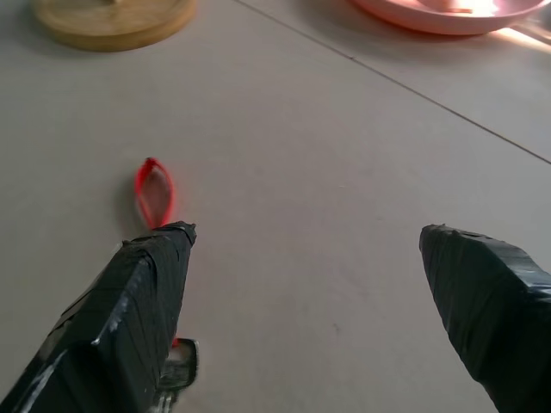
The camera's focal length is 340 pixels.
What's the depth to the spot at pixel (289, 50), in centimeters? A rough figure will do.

It's roughly 26 cm from the lens.

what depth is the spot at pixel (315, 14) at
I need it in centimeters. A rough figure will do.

I'd estimate 29 cm.

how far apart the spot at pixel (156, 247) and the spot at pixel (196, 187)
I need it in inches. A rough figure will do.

approx 4 in

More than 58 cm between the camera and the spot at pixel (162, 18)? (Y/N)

N

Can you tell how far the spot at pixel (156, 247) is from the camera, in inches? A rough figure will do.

Roughly 3 in.

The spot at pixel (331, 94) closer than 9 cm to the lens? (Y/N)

N

